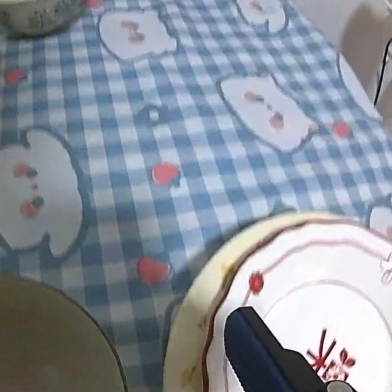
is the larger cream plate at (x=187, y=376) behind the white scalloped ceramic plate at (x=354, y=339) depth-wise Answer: no
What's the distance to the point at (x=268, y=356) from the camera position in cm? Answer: roughly 9 centimetres
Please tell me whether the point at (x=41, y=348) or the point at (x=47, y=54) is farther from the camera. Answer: the point at (x=47, y=54)
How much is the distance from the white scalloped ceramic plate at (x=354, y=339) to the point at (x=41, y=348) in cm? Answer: roughly 20 centimetres
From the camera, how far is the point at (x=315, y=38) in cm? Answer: roughly 43 centimetres
